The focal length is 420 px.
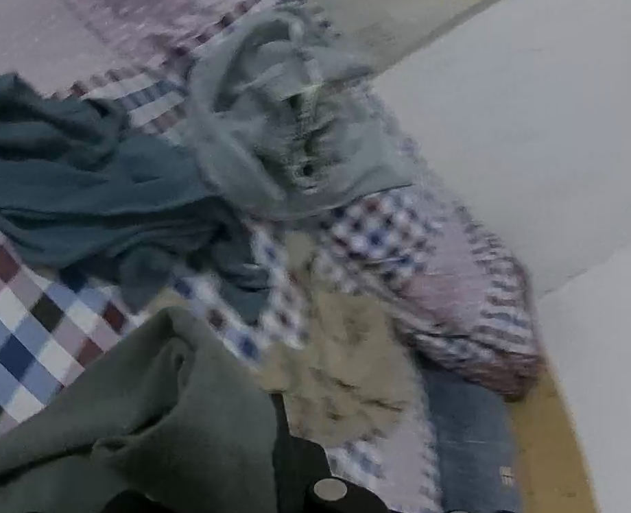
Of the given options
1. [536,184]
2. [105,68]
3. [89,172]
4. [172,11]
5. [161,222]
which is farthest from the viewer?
[536,184]

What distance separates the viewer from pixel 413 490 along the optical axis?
72.0cm

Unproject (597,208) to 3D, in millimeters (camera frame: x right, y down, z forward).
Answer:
(1093, -207, 1345)

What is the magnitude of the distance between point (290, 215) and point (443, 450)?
0.710 meters

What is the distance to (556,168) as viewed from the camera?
4.174 feet

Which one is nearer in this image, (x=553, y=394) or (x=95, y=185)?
(x=95, y=185)

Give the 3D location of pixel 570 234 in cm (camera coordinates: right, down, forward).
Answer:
(98.8, -10.8, 140.8)

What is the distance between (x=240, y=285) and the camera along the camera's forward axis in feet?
1.622

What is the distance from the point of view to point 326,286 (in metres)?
0.680

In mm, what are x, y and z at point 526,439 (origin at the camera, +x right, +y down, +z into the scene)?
(689, 542, 1116)

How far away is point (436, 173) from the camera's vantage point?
1.295 meters

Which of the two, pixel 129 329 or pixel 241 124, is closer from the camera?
pixel 129 329

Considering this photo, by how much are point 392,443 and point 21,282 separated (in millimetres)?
674

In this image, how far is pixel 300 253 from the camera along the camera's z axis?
652 mm

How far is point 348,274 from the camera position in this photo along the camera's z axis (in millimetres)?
883

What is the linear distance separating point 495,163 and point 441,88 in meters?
0.309

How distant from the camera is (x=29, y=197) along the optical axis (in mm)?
260

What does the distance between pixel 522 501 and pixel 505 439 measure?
0.623 feet

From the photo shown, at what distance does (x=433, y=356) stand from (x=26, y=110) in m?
1.055

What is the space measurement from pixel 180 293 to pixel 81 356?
147 mm

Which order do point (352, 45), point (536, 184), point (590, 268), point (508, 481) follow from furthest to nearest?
point (590, 268) > point (536, 184) > point (352, 45) > point (508, 481)

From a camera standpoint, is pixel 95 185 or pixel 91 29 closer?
pixel 95 185

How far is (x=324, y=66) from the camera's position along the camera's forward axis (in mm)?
620
